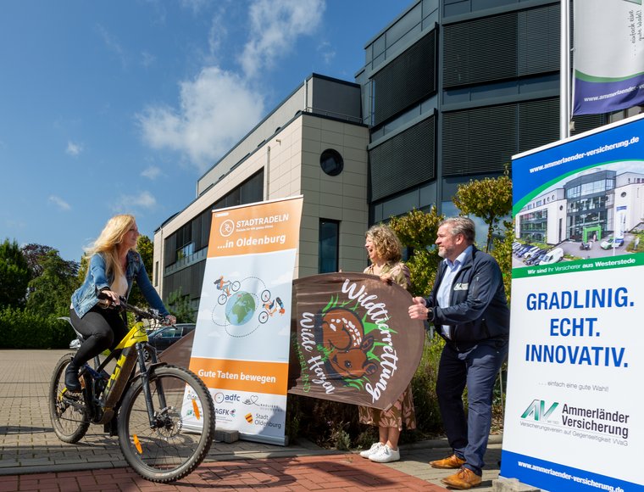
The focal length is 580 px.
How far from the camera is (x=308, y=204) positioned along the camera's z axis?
29625 millimetres

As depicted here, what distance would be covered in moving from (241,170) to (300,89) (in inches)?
304

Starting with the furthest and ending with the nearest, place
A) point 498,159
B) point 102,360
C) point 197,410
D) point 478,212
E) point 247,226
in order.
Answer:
point 498,159 > point 478,212 > point 247,226 > point 102,360 > point 197,410

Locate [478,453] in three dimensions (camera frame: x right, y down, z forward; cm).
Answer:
(113, 149, 416)

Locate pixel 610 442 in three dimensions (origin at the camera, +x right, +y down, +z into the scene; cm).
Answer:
(159, 108, 318)

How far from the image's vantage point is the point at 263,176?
34.7 metres

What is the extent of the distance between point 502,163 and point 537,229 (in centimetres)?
2021

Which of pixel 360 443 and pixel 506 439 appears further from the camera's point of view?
pixel 360 443

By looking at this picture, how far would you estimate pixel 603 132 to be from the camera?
343 cm

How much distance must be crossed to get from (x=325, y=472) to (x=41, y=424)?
3387 mm

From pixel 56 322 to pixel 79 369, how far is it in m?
38.0

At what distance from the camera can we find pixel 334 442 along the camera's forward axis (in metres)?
5.38

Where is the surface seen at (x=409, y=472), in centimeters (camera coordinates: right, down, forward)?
(69, 178, 455)

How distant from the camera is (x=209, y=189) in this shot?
45.9m

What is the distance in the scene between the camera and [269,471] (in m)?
4.32

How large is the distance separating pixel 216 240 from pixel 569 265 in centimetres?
379

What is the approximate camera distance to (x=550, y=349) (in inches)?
144

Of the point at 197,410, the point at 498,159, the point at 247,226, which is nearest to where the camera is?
the point at 197,410

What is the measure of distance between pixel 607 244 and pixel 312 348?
283 centimetres

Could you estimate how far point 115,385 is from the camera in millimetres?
4336

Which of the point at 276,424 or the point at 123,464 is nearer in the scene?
the point at 123,464

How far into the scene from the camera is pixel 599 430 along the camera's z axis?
3.26m

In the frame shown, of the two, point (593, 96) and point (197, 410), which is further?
point (593, 96)
